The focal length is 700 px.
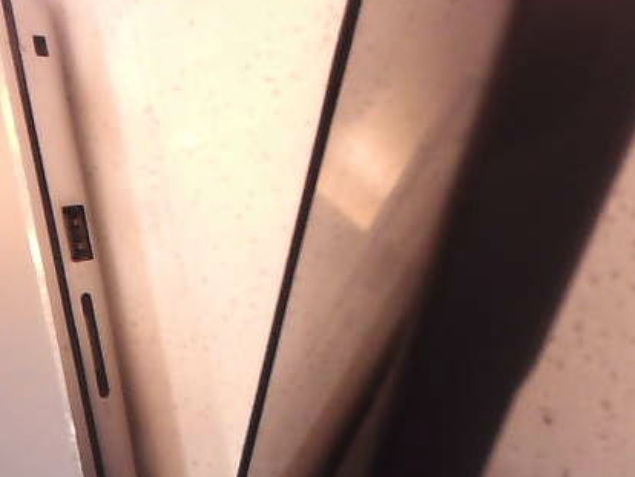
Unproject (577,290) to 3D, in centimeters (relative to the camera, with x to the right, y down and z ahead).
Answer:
(3.8, 0.8, 10.2)

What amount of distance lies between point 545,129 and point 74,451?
0.127 meters

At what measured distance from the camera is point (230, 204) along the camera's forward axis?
147mm

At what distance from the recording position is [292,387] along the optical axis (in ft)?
0.445

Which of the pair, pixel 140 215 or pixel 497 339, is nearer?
pixel 497 339

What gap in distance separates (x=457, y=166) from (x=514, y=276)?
0.061 ft

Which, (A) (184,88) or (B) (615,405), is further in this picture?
(A) (184,88)

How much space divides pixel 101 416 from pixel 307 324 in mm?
66

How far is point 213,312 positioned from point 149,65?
57 mm

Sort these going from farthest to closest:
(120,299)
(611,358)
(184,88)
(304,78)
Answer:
(120,299) → (184,88) → (304,78) → (611,358)

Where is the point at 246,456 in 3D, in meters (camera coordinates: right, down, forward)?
(-0.015, 0.047, 0.147)

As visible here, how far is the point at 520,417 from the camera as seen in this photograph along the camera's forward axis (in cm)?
11.1

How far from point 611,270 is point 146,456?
0.428 feet

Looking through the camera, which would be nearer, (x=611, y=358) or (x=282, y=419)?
(x=611, y=358)

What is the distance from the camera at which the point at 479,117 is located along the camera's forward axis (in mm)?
104

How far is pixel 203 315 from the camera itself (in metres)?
0.158

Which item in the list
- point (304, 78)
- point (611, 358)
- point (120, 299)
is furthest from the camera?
point (120, 299)

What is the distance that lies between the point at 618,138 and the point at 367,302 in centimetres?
4.7

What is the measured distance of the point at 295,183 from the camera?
135 mm

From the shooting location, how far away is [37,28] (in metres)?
0.166

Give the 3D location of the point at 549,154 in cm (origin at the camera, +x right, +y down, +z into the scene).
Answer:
(3.2, -1.2, 9.9)

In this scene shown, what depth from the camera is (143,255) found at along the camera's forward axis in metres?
0.170

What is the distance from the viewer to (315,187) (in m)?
0.130
